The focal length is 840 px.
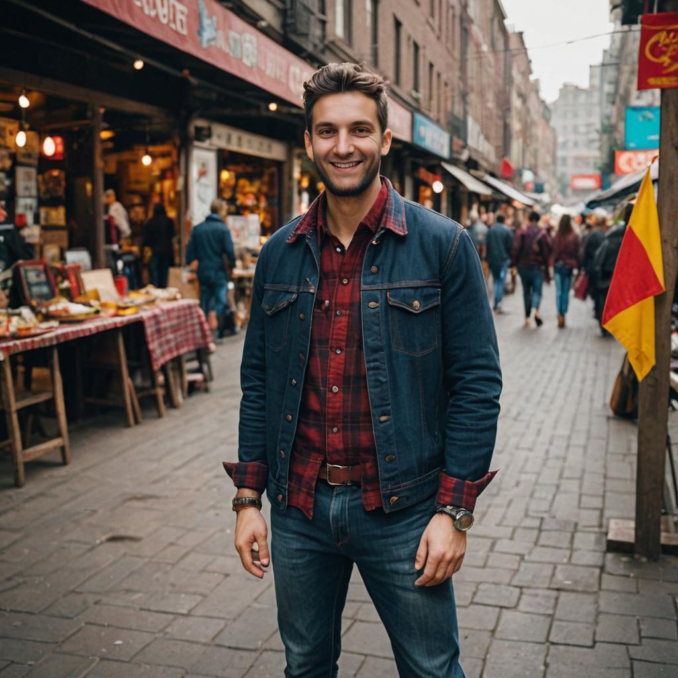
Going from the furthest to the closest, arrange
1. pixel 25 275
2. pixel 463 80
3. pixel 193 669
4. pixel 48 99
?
pixel 463 80
pixel 48 99
pixel 25 275
pixel 193 669

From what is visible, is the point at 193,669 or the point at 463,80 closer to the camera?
the point at 193,669

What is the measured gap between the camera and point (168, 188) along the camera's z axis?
44.2ft

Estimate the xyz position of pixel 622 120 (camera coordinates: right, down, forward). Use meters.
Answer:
(19.47, -14.97, 57.56)

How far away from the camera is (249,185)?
53.7 feet

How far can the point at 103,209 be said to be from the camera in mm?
11812

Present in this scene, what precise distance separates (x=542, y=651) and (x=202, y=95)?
34.6ft

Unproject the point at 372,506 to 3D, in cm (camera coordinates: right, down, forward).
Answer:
(8, 42, 210)

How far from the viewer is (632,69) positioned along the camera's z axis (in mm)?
43344

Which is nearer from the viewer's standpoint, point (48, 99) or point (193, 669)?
point (193, 669)

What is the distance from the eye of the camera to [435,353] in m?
2.14

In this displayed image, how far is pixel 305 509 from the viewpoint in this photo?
2162 mm

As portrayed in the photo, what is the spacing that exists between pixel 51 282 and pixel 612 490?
4944 mm

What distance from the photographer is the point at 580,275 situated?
18.1 meters

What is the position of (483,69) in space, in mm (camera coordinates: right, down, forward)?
(7616, -14169, 44156)

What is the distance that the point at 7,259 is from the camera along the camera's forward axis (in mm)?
8805

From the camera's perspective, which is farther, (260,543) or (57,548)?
(57,548)

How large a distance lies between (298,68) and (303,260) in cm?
963

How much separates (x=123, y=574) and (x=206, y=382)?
15.7 ft

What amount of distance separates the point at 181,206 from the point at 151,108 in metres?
1.67

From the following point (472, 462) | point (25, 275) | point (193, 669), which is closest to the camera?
point (472, 462)

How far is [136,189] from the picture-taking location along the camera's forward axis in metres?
14.4

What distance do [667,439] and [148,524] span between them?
119 inches
